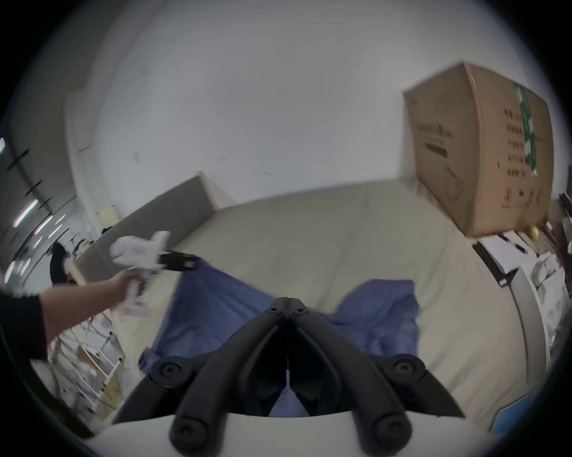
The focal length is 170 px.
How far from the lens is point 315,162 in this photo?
96.4cm

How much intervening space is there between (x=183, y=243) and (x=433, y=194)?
140.1cm

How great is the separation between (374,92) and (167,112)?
162.1 cm

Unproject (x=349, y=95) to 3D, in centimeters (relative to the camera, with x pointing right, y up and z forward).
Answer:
(33.7, 70.9, 67.5)

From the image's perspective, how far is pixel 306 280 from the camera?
418 millimetres

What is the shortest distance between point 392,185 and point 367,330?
2.452 ft

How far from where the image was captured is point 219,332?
0.339 meters

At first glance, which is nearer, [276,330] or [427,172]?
[276,330]

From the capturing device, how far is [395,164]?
2.605 feet

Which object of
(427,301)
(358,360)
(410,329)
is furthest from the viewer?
(427,301)

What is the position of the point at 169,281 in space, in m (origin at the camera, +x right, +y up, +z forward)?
(-0.516, -0.235, 0.619)

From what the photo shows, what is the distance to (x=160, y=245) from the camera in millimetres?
347

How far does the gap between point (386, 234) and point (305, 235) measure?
0.274 metres

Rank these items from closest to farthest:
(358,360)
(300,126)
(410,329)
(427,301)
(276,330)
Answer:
(358,360), (276,330), (410,329), (427,301), (300,126)

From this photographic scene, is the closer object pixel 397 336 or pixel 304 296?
pixel 397 336

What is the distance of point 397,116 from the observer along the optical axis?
639mm

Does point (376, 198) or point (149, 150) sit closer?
point (376, 198)

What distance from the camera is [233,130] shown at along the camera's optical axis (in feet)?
3.282

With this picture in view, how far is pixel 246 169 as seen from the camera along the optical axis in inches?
44.95

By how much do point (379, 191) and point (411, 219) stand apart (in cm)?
29.3

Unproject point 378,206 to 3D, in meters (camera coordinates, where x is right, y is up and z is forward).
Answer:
(0.369, 0.087, 0.607)

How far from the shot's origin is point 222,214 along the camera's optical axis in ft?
3.968

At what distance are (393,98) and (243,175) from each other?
108.9 cm
